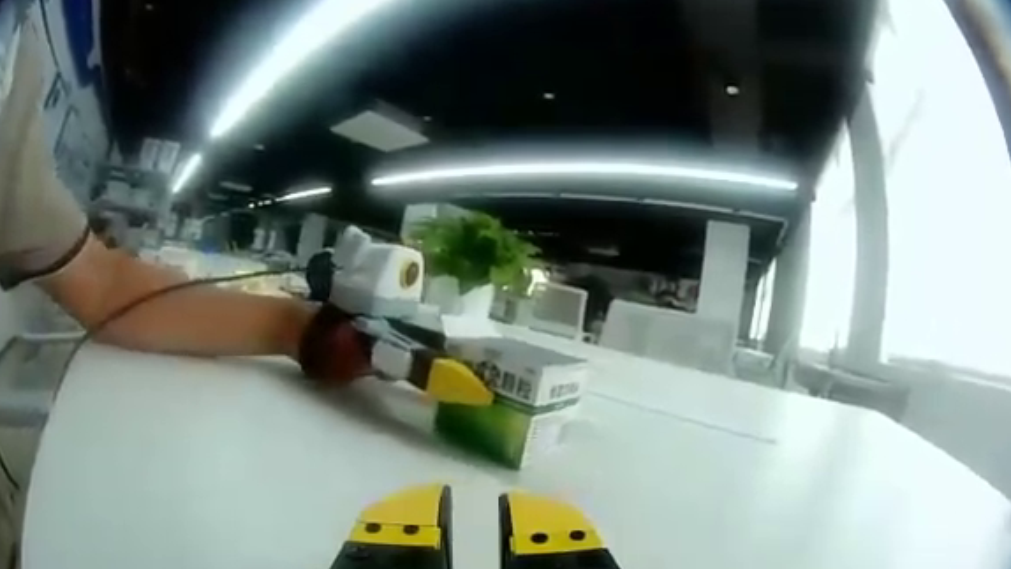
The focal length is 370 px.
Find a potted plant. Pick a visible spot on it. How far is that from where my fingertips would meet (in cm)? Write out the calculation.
Where the fingertips would meet: pixel (519, 463), depth ≈ 12.8 cm
Potted plant: pixel (471, 251), depth ≈ 92.3 cm
Ahead = object depth − fingertip depth = 92.3 − 12.8 = 79.5 cm
Right of the fingertips ≈ -5.5 cm
Down from the fingertips ≈ -20.5 cm
Total distance = √(ahead² + right² + down²) = √(79.5² + (-5.5)² + (-20.5)²) = 82.3 cm
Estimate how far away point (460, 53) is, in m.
2.481
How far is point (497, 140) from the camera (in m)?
3.796
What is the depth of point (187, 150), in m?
3.460
